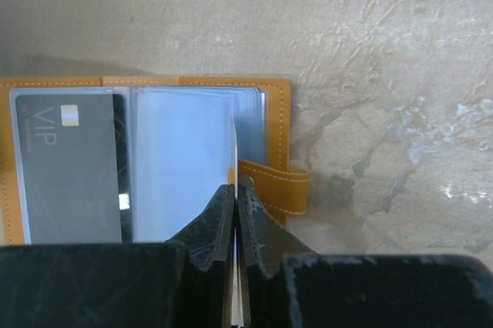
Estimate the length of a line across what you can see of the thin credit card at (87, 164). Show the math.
True size ≈ 5.6 cm
Edges: (18, 168), (127, 162)
Size in the image = √((127 − 18)² + (168 − 162)²) = 109 px
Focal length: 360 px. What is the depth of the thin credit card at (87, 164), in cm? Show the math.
Depth = focal length × true size / size in the image = 360 × 5.6 / 109 = 18.5 cm
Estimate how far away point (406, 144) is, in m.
0.164
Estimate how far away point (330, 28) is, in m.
0.165
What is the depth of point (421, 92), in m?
0.159
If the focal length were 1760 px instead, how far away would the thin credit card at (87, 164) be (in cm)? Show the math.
Depth = focal length × true size / size in the image = 1760 × 5.6 / 109 = 90.4 cm
